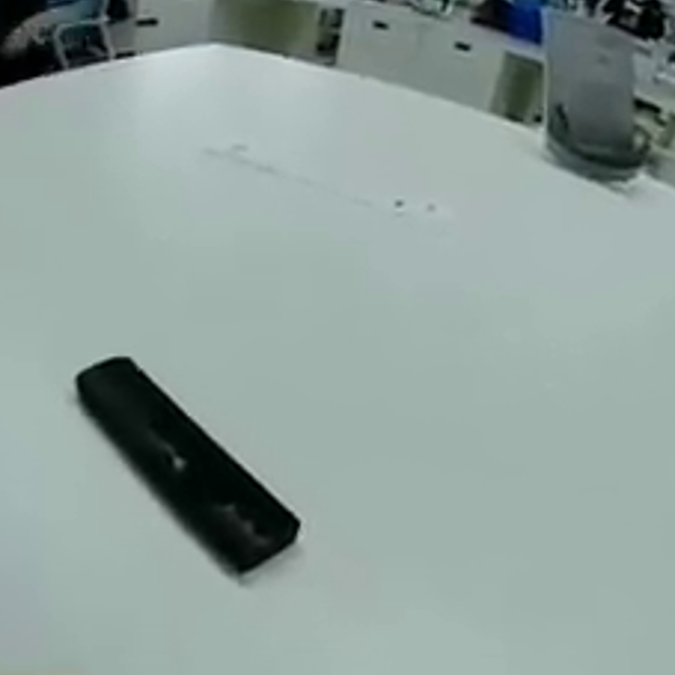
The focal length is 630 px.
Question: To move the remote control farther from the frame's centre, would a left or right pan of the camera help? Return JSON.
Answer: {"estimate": "right"}

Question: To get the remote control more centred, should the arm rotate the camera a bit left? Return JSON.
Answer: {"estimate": "yes"}

